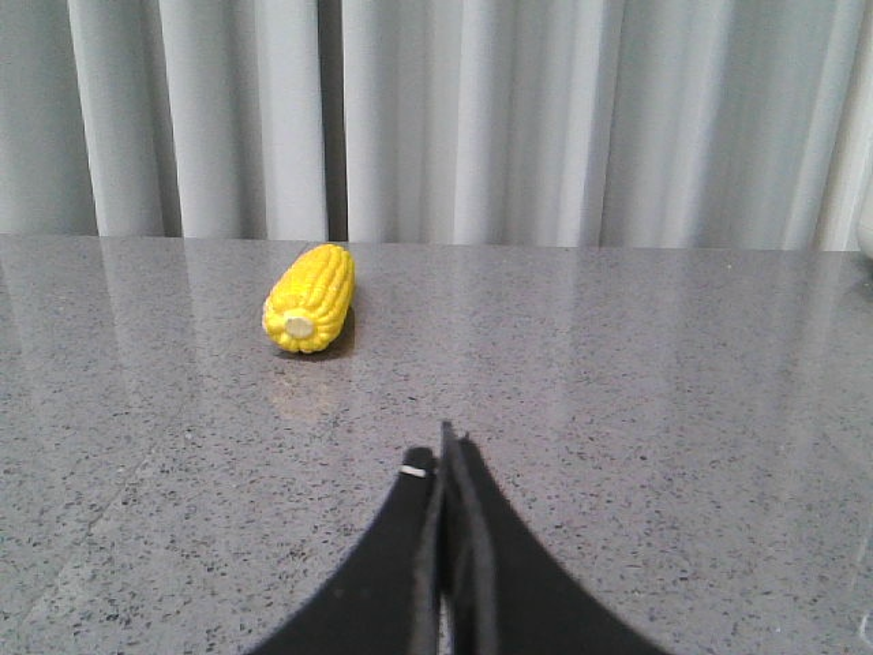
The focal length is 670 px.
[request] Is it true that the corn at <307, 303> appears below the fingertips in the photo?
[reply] No.
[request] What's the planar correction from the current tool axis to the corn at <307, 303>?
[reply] Left by 3.2 inches, then down by 2.8 inches.
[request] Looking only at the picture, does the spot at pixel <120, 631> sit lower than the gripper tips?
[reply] Yes.
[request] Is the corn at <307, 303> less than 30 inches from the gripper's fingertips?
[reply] Yes.
